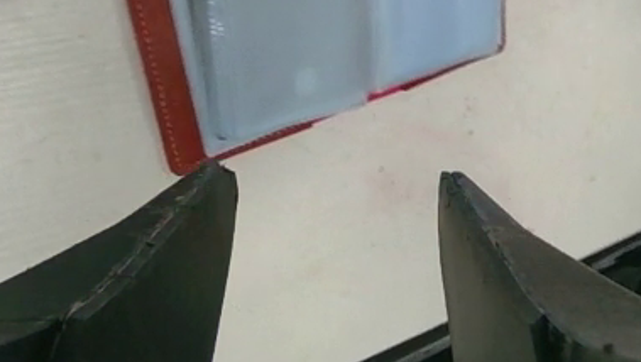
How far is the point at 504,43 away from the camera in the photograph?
1.064 feet

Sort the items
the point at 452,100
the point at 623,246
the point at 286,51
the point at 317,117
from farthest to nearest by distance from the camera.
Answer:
1. the point at 623,246
2. the point at 452,100
3. the point at 317,117
4. the point at 286,51

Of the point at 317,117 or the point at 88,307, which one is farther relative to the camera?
the point at 317,117

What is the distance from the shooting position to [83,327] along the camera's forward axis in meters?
0.075

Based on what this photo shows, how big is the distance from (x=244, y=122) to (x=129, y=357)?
18.1cm

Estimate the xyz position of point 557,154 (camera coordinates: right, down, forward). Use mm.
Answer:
(128, -14, 390)

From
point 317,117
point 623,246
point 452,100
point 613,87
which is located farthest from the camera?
point 623,246

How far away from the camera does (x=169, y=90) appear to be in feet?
0.832

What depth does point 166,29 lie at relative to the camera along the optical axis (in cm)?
24.3

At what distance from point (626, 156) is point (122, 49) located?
31.0 centimetres

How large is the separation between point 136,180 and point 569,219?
26.3 cm

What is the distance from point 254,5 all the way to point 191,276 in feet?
0.488

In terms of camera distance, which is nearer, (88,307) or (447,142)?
(88,307)

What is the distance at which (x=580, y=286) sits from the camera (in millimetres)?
86

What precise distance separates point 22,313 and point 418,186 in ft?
0.911

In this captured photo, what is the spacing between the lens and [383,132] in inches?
12.53

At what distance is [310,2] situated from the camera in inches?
10.13

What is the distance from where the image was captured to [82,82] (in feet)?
0.788

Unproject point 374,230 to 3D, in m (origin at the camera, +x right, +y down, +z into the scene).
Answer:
(0.025, 0.022, 0.342)

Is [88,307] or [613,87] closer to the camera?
[88,307]

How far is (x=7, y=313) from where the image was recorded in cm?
7.8

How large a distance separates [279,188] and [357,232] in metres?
0.052

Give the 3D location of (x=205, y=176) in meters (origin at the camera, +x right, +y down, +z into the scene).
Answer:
(-0.021, -0.001, 0.135)
